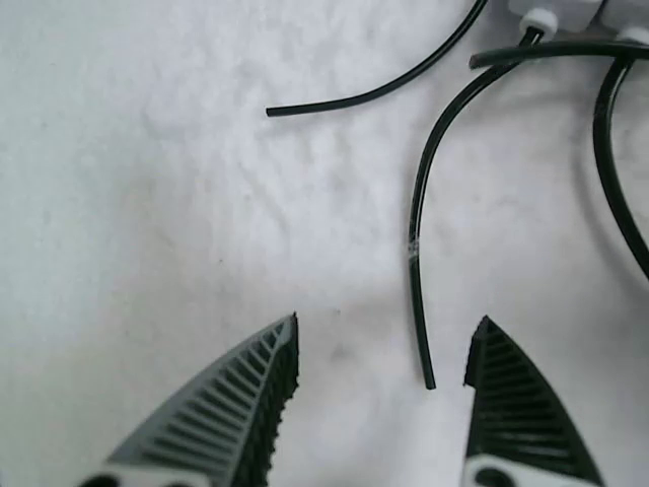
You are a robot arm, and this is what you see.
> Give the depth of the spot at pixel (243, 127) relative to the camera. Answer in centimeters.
around 16.2 cm
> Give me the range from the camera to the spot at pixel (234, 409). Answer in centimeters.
around 9.3 cm
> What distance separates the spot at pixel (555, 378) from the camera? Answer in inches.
around 5.4 in
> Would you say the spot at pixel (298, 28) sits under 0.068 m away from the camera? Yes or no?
no
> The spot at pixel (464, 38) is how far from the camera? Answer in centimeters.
around 14.8 cm
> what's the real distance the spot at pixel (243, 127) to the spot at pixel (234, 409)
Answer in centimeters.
around 10.1 cm
